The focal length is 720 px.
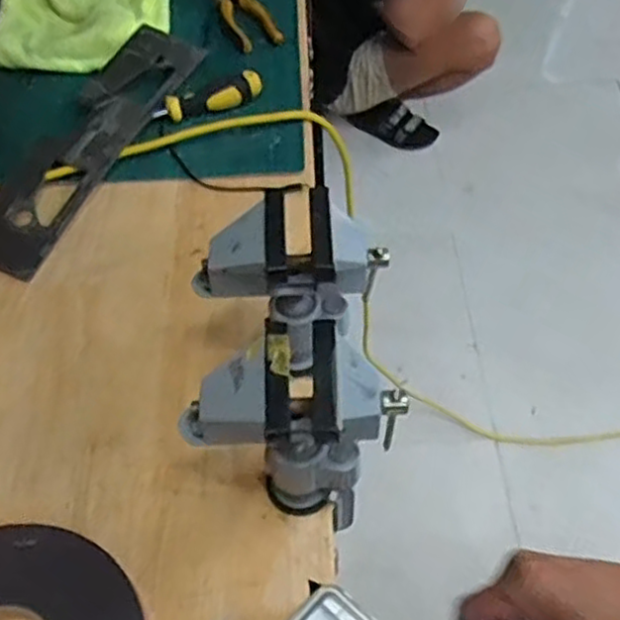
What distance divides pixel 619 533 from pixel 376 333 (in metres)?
0.619

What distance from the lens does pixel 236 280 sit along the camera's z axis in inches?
19.65

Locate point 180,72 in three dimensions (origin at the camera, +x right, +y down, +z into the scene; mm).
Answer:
(-152, -279, 840)

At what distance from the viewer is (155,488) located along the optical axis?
0.540 m

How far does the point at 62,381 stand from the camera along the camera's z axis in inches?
23.96

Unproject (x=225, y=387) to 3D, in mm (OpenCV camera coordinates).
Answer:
(-52, 47, 435)

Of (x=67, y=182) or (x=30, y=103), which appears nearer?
(x=67, y=182)

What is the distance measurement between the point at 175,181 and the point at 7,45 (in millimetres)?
318

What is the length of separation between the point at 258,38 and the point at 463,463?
909 mm

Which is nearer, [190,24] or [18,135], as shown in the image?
[18,135]

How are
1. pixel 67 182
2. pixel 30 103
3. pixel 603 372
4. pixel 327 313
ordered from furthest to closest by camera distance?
1. pixel 603 372
2. pixel 30 103
3. pixel 67 182
4. pixel 327 313

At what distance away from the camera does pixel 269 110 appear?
0.815 meters

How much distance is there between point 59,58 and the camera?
86.1 centimetres

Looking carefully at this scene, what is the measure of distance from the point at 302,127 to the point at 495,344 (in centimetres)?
101.7

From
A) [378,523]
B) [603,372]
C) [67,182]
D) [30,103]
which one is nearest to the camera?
[67,182]

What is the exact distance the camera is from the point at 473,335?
5.486 feet

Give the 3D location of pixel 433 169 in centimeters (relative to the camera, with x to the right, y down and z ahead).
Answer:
(35.4, -40.3, 206.7)

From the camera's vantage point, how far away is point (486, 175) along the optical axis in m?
2.015

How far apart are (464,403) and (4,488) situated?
47.26 inches

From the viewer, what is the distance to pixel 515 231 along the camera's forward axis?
71.45 inches

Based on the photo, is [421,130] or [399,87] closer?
[399,87]

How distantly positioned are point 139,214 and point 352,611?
432 mm

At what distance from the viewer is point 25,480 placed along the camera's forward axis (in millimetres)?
545
